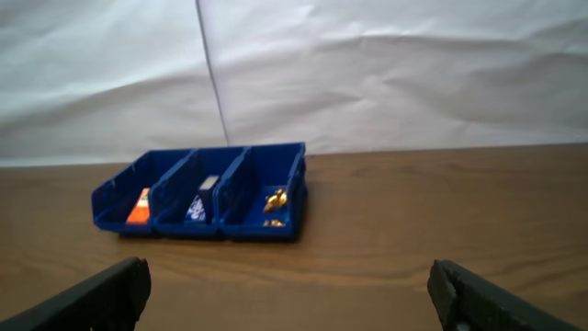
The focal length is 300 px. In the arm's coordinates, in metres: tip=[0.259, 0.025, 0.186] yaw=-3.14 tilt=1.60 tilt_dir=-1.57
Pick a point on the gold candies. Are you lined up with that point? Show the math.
Gold candies: pixel (274, 201)
Where the gripper would land if lowered vertically: below the picture
Gap right in the picture: about -0.059 m
Gap up in the picture: about 0.318 m
Picture right, in the arm's axes = (cos(yaw), sin(yaw)) = (cos(-3.14), sin(-3.14)) = (-1.000, -0.002)
Picture up, in the arm's axes = (-sin(yaw), cos(yaw)) = (0.002, -1.000)
Move = gap right * picture right + gap up * picture up = -0.059 * (-1.000, -0.002) + 0.318 * (0.002, -1.000) = (0.060, -0.318) m
Target = tip + move = (0.259, 0.025) + (0.060, -0.318) = (0.319, -0.293) m
Distance to move = sqrt(0.060^2 + (-0.318)^2) = 0.324 m
Lined up (within 0.02 m)? 0.324 >= 0.02, so no
